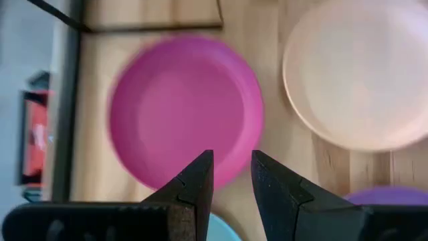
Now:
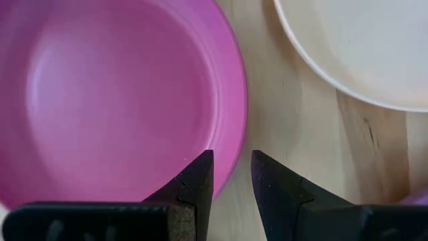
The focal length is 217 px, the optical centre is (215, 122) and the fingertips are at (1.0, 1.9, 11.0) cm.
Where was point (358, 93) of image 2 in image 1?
[321, 134]
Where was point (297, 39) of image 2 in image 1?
[290, 95]
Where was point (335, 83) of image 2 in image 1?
[308, 125]
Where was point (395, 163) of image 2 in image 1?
[342, 182]
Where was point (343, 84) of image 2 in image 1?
[314, 126]
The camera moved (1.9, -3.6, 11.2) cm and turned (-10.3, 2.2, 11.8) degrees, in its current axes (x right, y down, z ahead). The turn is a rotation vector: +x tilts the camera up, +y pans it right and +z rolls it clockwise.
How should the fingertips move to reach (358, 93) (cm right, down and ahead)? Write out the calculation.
In image 1: (321, 134)
Lens distortion: small
Without the rotation = (321, 134) rotated by (10.3, -2.2, -11.8) degrees = (309, 74)
Parallax in x = 309 − 358 = -49 px
Pixels from centre = 309 − 215 = 94 px
Depth = (focal length × move right − pixels from centre × move ahead) / parallax = (217 × 1.9 − 94 × 11.2) / (-49) = (412.3 − 1052.8) / (-49) = -640.5 / (-49) = 13.1 cm
Right of the camera = (x − centre x) × depth / focal length = (358 − 215) × 13.1 / 217 = 8.6 cm
Down from the camera = (y − centre y) × depth / focal length = (93 − 122) × 13.1 / 217 = -1.8 cm
From the fingertips = (right, down, depth) − fingertips = (8.6, -1.8, 13.1) − (1.0, 1.9, 11.0) = (7.6, -3.7, 2.1) cm
Between the fingers? no
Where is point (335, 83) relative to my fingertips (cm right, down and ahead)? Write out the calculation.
In image 1: (308, 125)
Lens distortion: small
Without the rotation = (308, 125) rotated by (10.3, -2.2, -11.8) degrees = (295, 68)
Parallax in x = 295 − 335 = -40 px
Pixels from centre = 295 − 215 = 80 px
Depth = (focal length × move right − pixels from centre × move ahead) / parallax = (217 × 1.9 − 80 × 11.2) / (-40) = (412.3 − 896) / (-40) = -483.7 / (-40) = 12.1 cm
Right of the camera = (x − centre x) × depth / focal length = (335 − 215) × 12.1 / 217 = 6.7 cm
Down from the camera = (y − centre y) × depth / focal length = (83 − 122) × 12.1 / 217 = -2.2 cm
From the fingertips = (right, down, depth) − fingertips = (6.7, -2.2, 12.1) − (1.0, 1.9, 11.0) = (5.7, -4.1, 1.1) cm
Between the fingers? no
